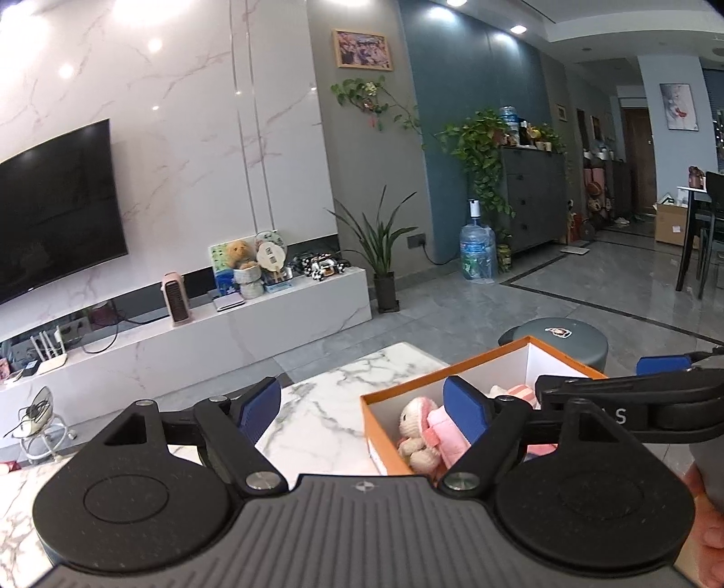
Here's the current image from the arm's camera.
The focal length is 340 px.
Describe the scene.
This is a modern living area with a TV on the wall, a long white ledge holding small items, and several green plants. In the foreground, a black gripper is in front of a table with an open box of soft toys on it. A hallway and a dining area are visible in the background on the right.
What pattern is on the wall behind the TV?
Marble veining
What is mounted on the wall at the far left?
It is a large black flat-screen TV.
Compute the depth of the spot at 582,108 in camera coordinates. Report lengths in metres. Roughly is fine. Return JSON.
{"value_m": 3.4}
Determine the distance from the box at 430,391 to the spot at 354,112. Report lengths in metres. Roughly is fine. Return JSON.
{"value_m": 1.9}
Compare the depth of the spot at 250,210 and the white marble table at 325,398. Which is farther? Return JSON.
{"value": "spot at 250,210"}
